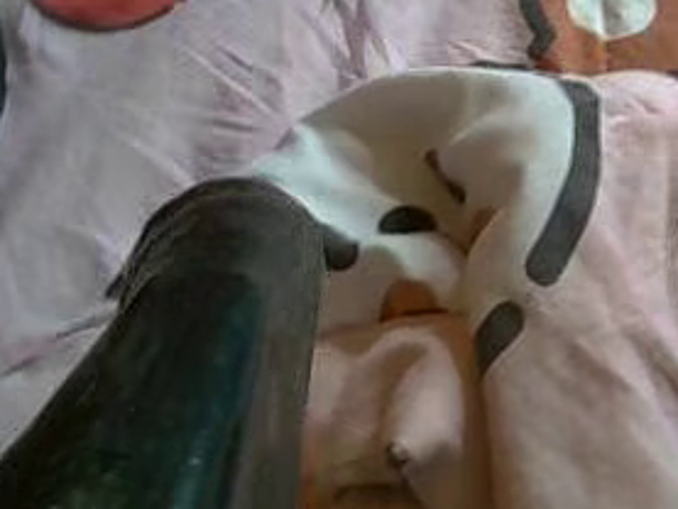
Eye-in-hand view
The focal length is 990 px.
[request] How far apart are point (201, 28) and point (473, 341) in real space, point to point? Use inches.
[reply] 8.5 inches
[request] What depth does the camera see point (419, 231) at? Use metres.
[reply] 0.303 metres
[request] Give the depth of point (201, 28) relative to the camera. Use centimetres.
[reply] 41.6 centimetres
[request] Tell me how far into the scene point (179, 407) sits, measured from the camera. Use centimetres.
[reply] 6.4 centimetres
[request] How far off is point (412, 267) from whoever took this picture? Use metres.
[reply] 0.291 metres
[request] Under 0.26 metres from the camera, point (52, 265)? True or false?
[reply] False
